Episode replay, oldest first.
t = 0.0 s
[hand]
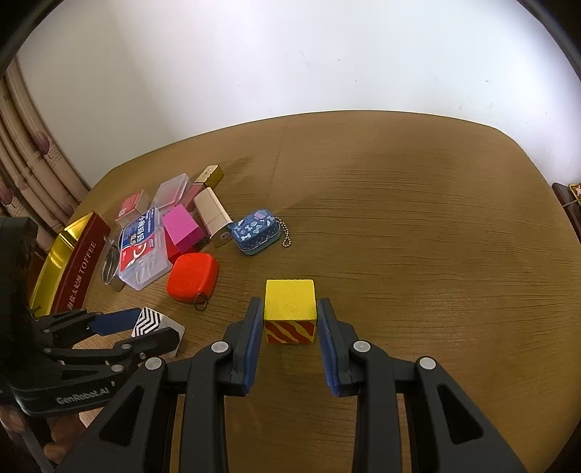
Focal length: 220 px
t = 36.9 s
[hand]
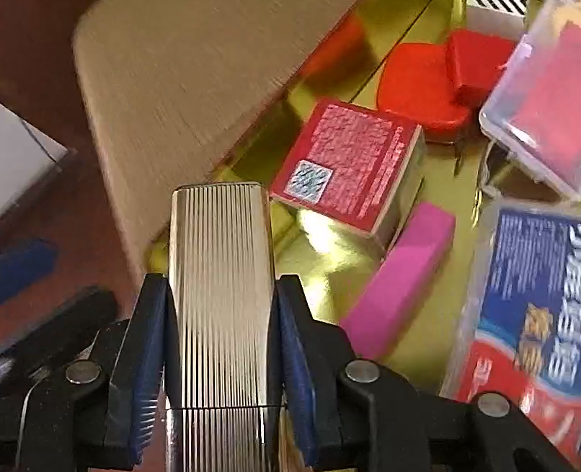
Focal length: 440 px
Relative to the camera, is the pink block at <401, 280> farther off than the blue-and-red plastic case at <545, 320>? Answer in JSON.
{"estimate": true}
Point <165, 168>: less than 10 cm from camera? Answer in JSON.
{"estimate": false}
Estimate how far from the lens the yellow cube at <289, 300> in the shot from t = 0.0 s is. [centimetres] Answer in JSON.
{"estimate_cm": 12.3}
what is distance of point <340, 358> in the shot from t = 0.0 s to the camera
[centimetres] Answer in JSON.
{"estimate_cm": 7.4}
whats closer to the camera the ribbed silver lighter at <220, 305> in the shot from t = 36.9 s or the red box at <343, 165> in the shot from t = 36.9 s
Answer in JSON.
{"estimate": "ribbed silver lighter"}
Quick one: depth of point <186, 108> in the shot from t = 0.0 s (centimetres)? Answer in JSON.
{"estimate_cm": 39.6}
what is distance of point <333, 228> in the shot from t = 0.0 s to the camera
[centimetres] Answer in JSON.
{"estimate_cm": 22.2}
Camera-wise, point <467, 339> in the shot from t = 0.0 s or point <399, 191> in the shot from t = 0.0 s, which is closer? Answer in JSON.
{"estimate": "point <467, 339> in the shot from t = 0.0 s"}
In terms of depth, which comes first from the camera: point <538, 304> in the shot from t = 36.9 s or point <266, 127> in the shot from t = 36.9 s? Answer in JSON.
{"estimate": "point <538, 304> in the shot from t = 36.9 s"}
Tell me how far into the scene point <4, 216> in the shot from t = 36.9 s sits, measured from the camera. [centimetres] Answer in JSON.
{"estimate_cm": 118.9}
